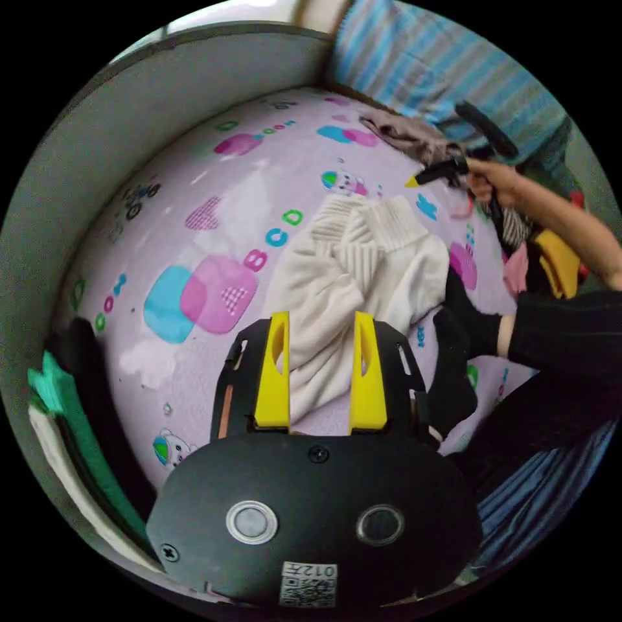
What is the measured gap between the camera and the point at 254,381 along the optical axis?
2.94 inches

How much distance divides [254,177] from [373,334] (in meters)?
0.374

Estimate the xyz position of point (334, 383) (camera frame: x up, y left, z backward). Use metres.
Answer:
(-0.096, -0.029, -0.245)

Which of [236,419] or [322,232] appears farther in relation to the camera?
[322,232]

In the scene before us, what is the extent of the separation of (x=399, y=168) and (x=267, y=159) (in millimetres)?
348

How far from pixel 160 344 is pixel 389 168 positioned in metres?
0.630

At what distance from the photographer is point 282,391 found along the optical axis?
72 millimetres

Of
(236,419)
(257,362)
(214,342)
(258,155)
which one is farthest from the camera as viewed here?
(258,155)

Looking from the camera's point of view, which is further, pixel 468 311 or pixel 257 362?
pixel 468 311

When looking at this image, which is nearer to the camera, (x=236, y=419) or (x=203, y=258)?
(x=236, y=419)

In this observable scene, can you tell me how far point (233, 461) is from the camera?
0.138 ft

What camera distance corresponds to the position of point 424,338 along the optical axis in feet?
0.919

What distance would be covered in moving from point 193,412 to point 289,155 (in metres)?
0.536

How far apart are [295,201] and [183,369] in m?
0.337

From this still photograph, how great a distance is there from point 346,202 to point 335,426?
14.75 inches

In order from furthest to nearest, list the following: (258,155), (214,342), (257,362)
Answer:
(258,155) → (214,342) → (257,362)

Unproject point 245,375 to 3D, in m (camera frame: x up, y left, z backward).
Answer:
(-0.027, 0.031, -0.077)

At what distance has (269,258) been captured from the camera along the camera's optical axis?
0.265 m

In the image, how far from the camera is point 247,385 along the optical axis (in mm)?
73

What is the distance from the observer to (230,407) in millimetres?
64

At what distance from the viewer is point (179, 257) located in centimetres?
24.7

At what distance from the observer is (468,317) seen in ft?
0.860

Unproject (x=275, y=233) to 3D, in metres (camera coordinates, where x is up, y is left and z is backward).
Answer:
(0.133, 0.063, -0.273)
